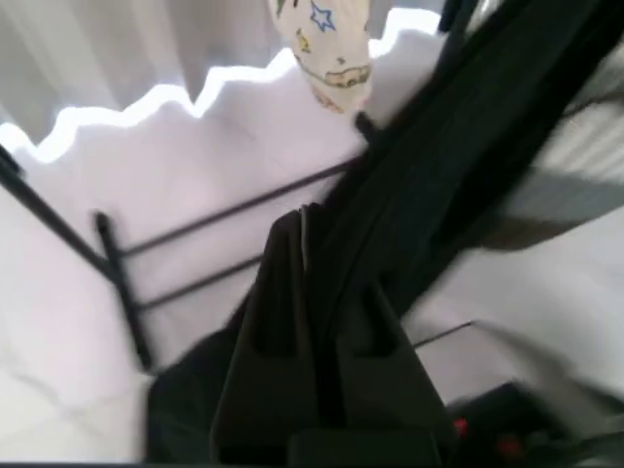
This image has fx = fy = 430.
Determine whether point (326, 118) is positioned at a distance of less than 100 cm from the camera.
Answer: No
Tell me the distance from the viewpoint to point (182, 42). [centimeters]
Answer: Approx. 118.4 cm
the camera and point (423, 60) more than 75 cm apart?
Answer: Yes
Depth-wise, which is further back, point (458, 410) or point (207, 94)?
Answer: Point (207, 94)
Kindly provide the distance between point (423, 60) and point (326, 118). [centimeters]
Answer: Approx. 38.0 cm
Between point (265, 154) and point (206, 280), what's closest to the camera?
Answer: Point (206, 280)
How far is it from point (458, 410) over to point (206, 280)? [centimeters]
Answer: Approx. 58.5 cm
